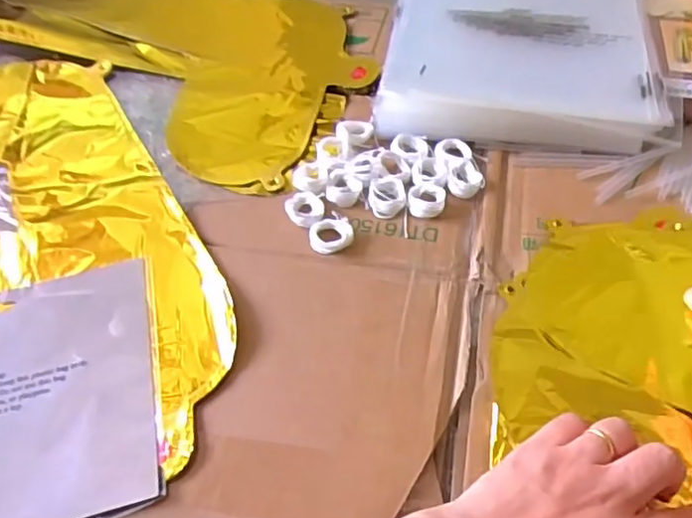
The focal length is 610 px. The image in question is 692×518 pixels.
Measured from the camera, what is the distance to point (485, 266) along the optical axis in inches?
16.00

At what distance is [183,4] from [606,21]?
42.1 centimetres

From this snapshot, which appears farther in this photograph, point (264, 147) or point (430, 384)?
point (264, 147)

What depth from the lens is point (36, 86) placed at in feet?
1.90

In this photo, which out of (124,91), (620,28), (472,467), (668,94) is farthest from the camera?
(124,91)

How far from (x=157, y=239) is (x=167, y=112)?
147 millimetres

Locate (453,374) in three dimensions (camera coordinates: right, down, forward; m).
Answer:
(0.066, 0.070, 0.363)

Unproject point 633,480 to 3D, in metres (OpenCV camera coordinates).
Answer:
(0.133, 0.102, 0.266)

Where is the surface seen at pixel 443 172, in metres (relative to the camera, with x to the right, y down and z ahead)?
(0.075, -0.065, 0.458)

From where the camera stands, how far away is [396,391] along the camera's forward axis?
0.36 m

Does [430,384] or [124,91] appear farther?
[124,91]

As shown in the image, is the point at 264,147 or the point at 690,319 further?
the point at 264,147

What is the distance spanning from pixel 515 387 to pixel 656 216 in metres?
0.17

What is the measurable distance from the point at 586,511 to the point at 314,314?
199 millimetres

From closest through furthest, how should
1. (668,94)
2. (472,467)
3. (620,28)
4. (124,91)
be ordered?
(472,467) → (668,94) → (620,28) → (124,91)

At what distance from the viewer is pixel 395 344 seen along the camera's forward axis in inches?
14.85

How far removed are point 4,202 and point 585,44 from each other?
1.575 feet

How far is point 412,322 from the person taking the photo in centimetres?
38.6

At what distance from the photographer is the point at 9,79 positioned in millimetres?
593

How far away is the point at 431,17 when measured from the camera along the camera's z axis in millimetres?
546

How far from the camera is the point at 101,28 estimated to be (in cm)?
62.8

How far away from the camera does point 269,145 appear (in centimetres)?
50.0

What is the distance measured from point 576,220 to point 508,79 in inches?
5.09
